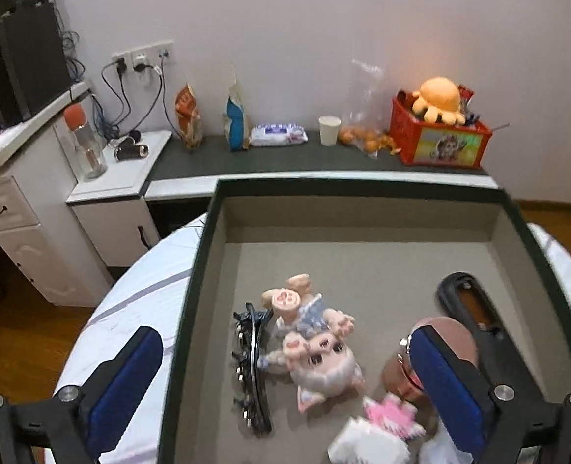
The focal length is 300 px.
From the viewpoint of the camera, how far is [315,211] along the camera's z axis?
0.876 ft

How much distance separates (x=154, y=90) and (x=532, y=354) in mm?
1198

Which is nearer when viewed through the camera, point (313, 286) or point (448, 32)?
point (313, 286)

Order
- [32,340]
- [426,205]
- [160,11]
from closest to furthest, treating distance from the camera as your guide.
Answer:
[426,205] → [160,11] → [32,340]

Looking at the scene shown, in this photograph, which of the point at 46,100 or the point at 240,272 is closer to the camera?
the point at 240,272

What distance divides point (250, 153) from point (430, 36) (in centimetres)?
77.4

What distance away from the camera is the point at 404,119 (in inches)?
35.86

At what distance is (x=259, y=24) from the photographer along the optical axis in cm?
81.2

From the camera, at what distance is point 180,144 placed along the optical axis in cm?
103.9

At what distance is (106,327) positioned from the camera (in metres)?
0.213

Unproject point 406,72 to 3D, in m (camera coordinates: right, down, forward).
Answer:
(0.430, -0.573, 0.916)

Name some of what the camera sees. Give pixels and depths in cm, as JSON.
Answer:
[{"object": "dark shelf", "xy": [291, 159], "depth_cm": 94.8}, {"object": "red toy crate", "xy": [438, 135], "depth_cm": 85.6}, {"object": "black hair clip", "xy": [251, 366], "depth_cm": 18.4}, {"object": "pink pig figurine", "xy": [315, 346], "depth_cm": 16.1}, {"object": "dark-rimmed box", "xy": [212, 233], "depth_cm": 22.4}]

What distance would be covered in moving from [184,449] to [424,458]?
5.54 inches

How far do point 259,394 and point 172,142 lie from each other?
3.508 feet

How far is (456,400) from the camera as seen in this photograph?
0.223ft

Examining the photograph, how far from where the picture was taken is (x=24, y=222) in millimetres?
662

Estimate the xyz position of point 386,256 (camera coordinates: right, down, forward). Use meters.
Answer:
(0.090, 0.021, 0.259)

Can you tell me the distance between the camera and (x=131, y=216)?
86.8cm
